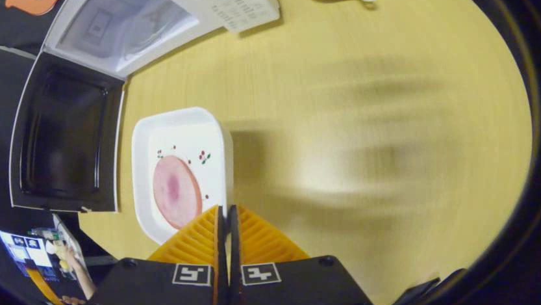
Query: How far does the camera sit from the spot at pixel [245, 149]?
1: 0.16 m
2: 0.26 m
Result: 2
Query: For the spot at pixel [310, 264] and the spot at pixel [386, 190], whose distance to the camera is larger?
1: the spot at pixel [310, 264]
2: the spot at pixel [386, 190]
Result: 2
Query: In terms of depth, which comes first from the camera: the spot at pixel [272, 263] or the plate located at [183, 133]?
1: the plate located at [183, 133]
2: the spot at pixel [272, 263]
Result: 2
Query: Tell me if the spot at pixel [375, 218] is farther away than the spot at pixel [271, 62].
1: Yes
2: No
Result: 2
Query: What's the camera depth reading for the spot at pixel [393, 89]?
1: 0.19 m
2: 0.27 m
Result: 1
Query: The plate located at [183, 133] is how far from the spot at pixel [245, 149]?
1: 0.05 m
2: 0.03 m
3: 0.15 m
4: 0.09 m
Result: 4
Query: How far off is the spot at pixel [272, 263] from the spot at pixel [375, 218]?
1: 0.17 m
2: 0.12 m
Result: 1
